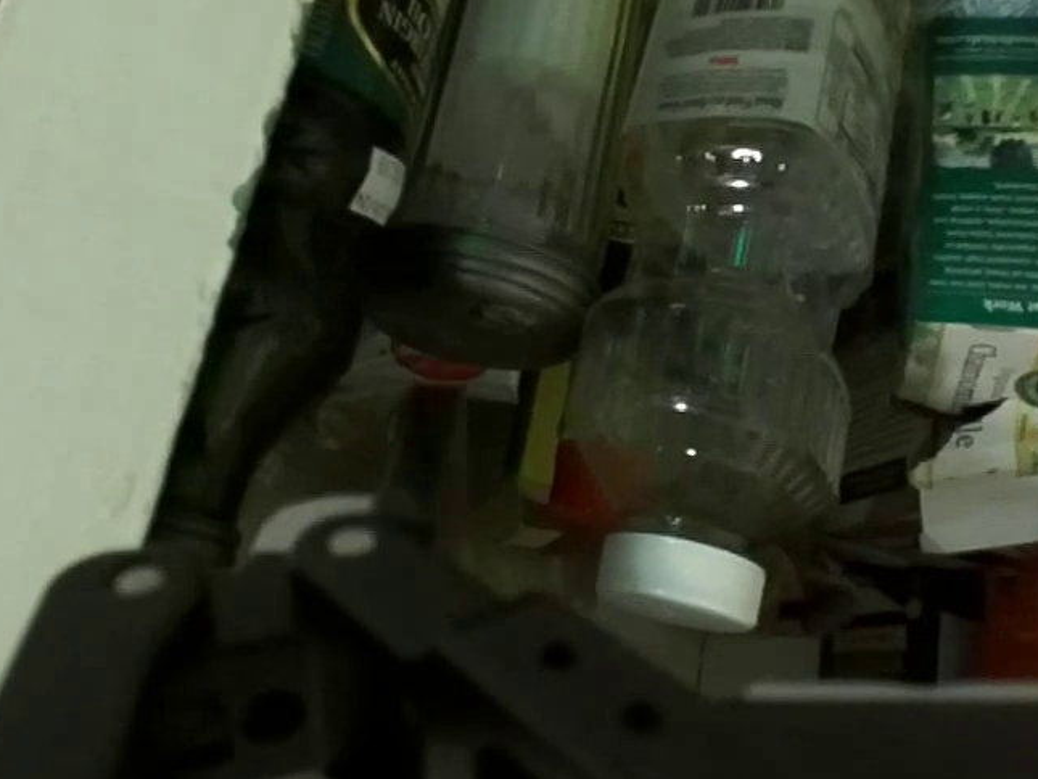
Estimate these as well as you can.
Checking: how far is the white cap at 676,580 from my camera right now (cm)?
Maybe 27.5 centimeters.
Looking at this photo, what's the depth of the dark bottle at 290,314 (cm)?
The camera is 27.6 centimeters from the dark bottle at 290,314.
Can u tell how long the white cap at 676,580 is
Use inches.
It measures roughly 1.5 inches.
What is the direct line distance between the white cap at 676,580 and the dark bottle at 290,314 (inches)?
Looks like 4.3 inches.
